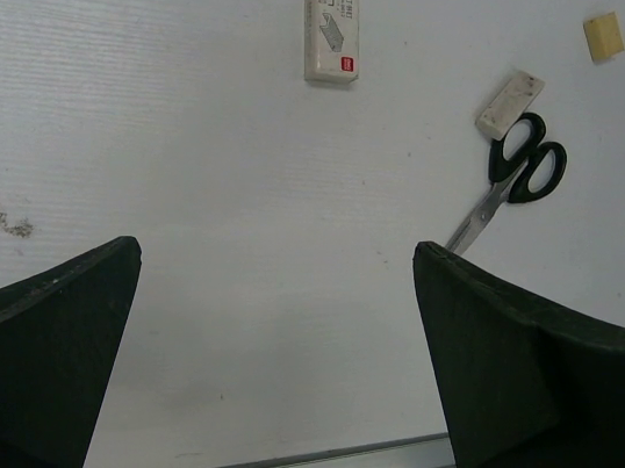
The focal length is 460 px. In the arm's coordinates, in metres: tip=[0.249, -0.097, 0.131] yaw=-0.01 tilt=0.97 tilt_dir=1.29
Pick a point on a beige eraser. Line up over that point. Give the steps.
Beige eraser: at (603, 31)
Where the gripper would land: (206, 232)
Error right in the image ≈ 0.302 m
Error up in the image ≈ 0.152 m
Image right, in the arm's axes = (cos(yaw), sin(yaw)) = (cos(-0.01), sin(-0.01)) = (1.000, -0.010)
Image up, in the arm's axes = (-sin(yaw), cos(yaw)) = (0.010, 1.000)
Move = error right · image right + error up · image up = 0.302 · (1.000, -0.010) + 0.152 · (0.010, 1.000) = (0.304, 0.149) m
Target = tip + move = (0.249, -0.097) + (0.304, 0.149) = (0.553, 0.052) m
Distance to move = √(0.304² + 0.149²) = 0.339 m
Already lined up (within 0.02 m)? 0.339 ≥ 0.02, so no
